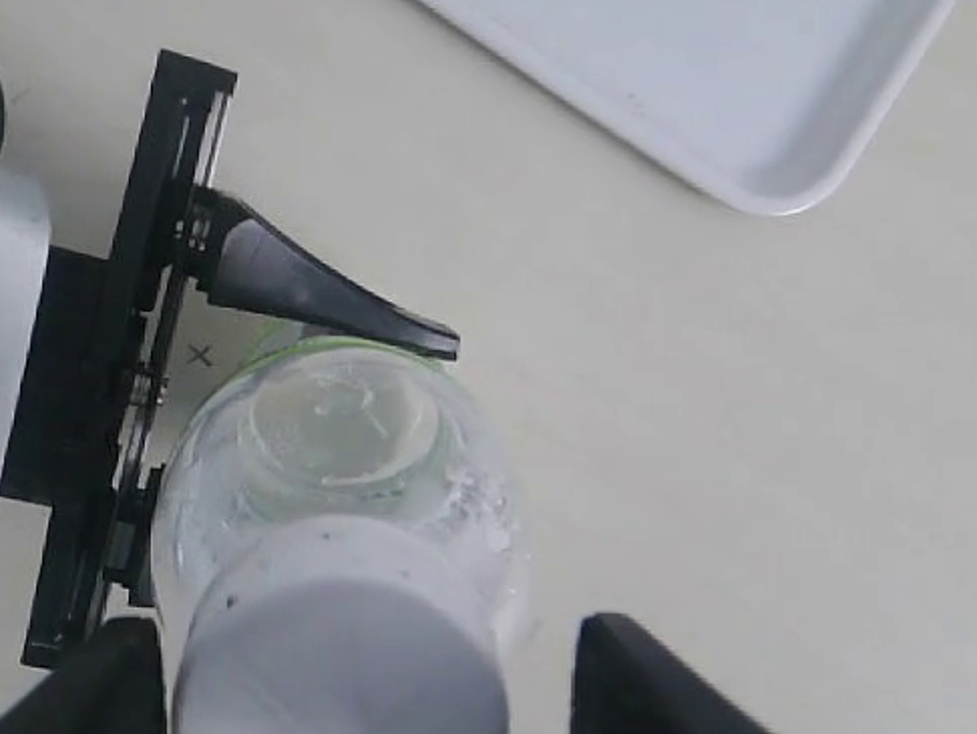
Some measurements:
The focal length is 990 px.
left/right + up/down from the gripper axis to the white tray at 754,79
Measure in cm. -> Right by 14.0 cm, up by 6.1 cm
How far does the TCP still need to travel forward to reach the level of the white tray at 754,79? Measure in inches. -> ~10.6 in
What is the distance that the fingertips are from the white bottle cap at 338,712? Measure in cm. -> ~1.8 cm
